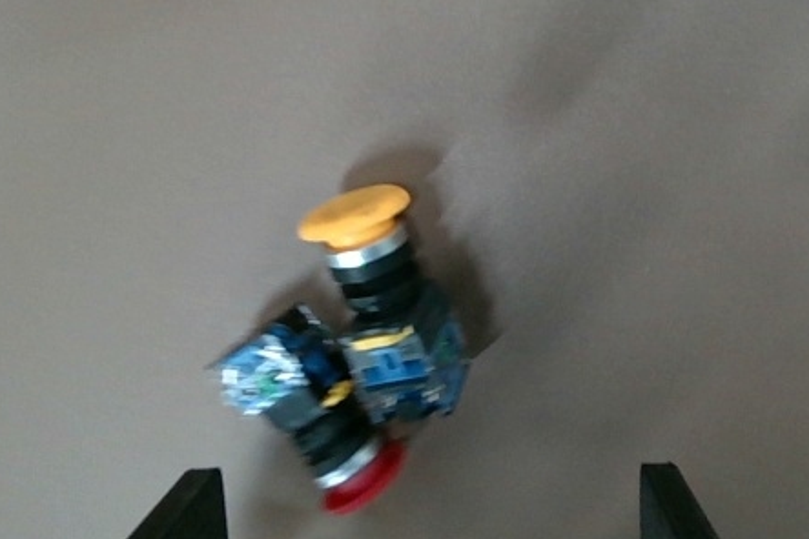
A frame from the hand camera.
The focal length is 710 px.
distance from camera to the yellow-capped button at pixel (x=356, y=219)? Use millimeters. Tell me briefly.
The depth of the yellow-capped button at pixel (x=356, y=219) is 228 millimeters.
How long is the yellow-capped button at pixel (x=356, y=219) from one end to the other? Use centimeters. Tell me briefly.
The longest visible dimension of the yellow-capped button at pixel (x=356, y=219) is 3.9 centimeters.
